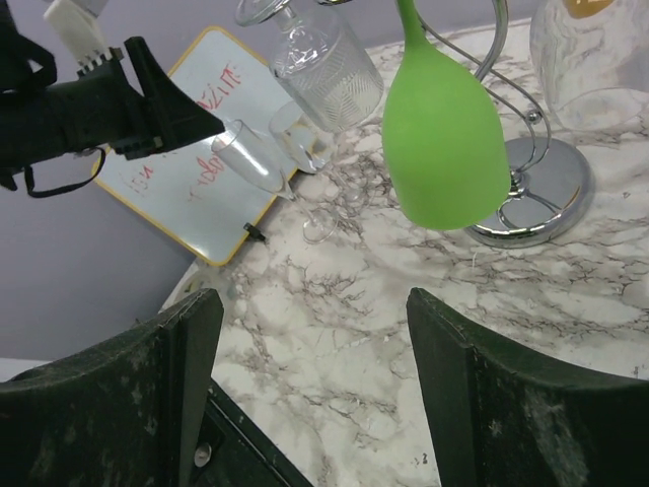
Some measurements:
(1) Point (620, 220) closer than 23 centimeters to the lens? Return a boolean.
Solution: False
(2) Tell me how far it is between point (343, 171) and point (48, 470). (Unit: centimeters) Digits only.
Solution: 63.6
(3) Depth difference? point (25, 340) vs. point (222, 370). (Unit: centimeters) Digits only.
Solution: 9.5
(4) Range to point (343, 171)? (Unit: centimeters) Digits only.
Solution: 67.3
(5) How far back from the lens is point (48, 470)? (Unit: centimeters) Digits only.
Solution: 6.1
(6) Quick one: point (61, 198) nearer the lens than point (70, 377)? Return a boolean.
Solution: False
